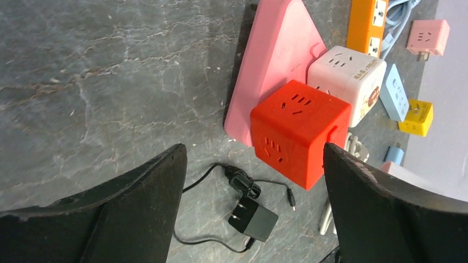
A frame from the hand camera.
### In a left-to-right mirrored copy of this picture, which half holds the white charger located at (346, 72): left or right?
Left.

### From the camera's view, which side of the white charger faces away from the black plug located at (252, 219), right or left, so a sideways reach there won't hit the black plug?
Right.

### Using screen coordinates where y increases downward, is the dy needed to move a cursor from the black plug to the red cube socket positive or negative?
Negative.

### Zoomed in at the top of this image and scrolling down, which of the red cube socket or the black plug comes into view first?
The red cube socket.

